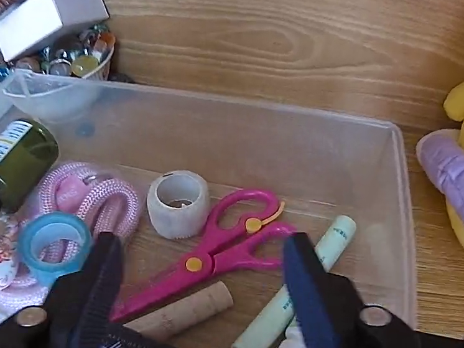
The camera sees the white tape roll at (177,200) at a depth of 24.1 centimetres.
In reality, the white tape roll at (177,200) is 3.7 centimetres wide.
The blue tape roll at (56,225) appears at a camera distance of 19.1 centimetres.
